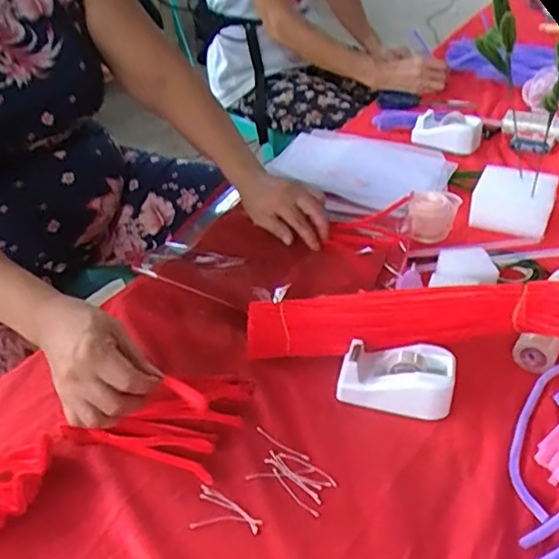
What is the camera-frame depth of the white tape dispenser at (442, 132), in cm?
90.6
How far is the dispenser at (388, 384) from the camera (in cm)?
52.1
